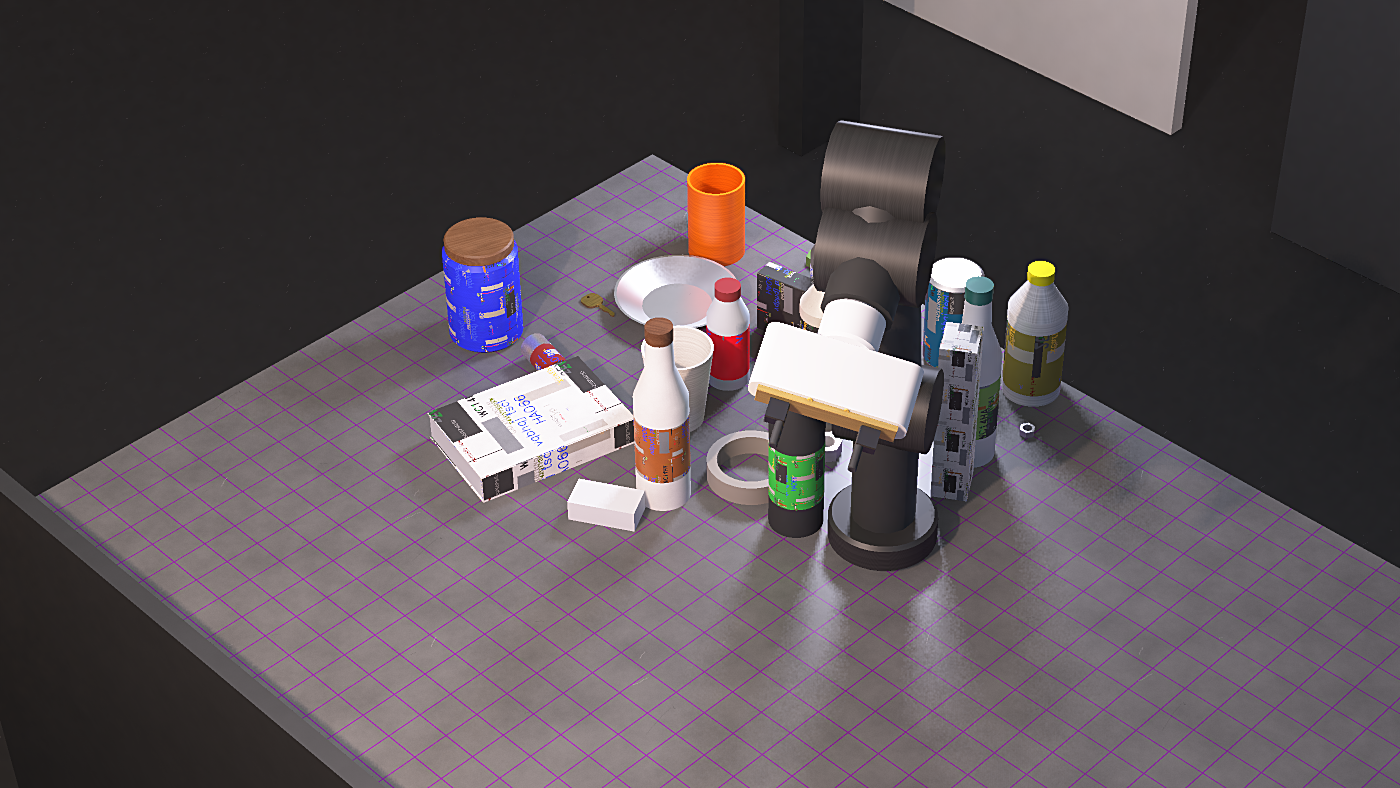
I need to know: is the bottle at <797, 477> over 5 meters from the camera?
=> no
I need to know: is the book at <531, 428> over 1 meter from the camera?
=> yes
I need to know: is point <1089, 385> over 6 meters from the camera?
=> no
